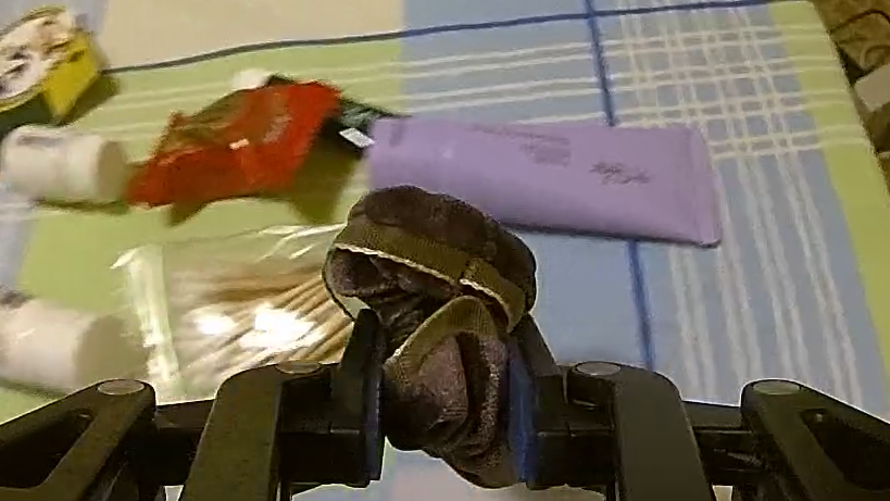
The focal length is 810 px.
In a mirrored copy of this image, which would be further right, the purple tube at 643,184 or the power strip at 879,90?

The purple tube

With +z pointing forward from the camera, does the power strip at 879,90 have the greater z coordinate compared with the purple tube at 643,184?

Yes

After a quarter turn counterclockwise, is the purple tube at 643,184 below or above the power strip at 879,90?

Below

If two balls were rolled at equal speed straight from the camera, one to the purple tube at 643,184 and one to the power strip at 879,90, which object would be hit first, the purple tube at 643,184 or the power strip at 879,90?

The purple tube

